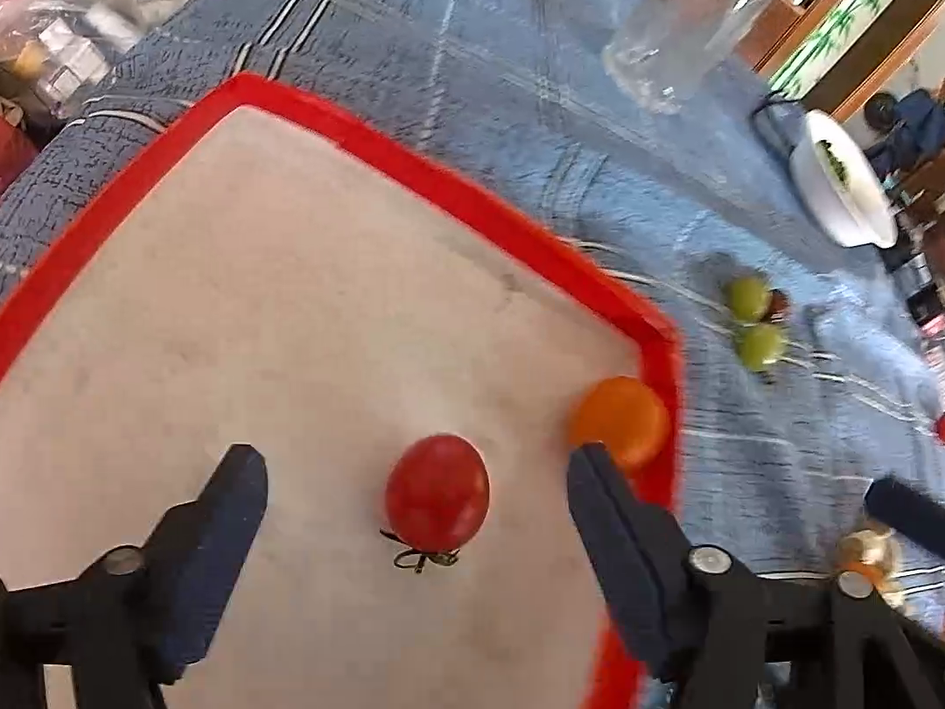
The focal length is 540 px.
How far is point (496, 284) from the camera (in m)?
0.211
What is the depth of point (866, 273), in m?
0.375
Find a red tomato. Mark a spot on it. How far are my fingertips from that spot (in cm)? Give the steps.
Where the fingertips would meet: at (415, 452), depth ≈ 13.1 cm
Red tomato: at (437, 492), depth ≈ 13.6 cm
Forward = object depth − fingertip depth = 13.6 − 13.1 = 0.5 cm
Right of the fingertips ≈ 0.6 cm
Down from the fingertips ≈ 1.3 cm
Total distance = √(forward² + right² + down²) = √(0.5² + 0.6² + 1.3²) = 1.5 cm
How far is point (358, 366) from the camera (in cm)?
17.1
